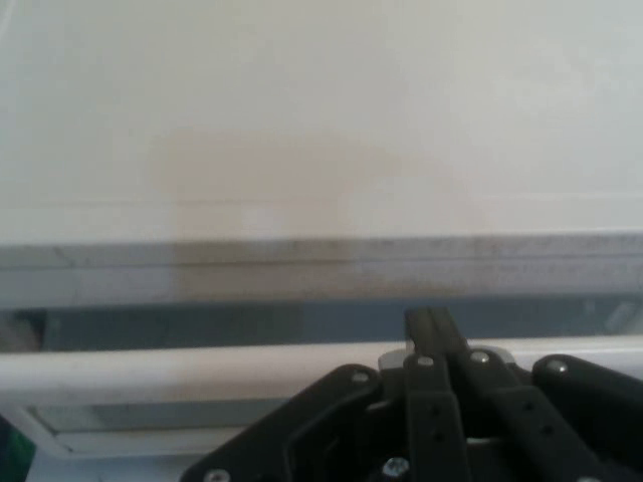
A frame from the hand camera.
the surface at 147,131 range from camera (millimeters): 286
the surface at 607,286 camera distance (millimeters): 294
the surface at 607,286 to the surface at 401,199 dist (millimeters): 112
